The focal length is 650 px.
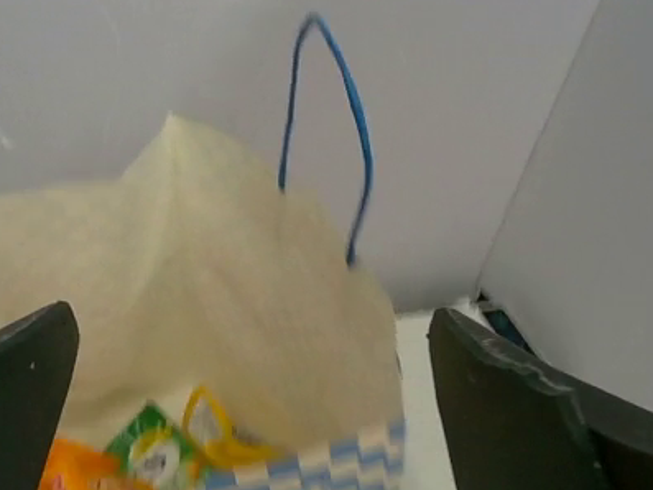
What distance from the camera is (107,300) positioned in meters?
0.417

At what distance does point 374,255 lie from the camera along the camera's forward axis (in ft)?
2.323

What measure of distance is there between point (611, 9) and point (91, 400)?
55.2 cm

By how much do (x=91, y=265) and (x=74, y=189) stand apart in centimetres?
5.8

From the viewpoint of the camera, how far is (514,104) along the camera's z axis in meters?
0.632

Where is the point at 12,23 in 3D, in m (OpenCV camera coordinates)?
(-0.216, -0.152, 0.427)

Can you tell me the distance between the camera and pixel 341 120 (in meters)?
0.576

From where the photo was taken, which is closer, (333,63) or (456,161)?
(333,63)

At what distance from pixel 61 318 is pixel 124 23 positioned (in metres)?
0.374

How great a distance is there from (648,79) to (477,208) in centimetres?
21.3

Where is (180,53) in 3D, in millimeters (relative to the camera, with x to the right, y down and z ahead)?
(-112, -146, 483)

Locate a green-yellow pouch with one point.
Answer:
[153,443]

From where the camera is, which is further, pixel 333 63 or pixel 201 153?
pixel 333 63

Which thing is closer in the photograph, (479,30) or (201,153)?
(201,153)

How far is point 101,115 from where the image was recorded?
19.44 inches

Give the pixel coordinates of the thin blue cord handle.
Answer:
(329, 119)

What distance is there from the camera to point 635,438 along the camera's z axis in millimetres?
78

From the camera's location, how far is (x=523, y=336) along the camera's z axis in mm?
732

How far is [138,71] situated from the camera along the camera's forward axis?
482mm
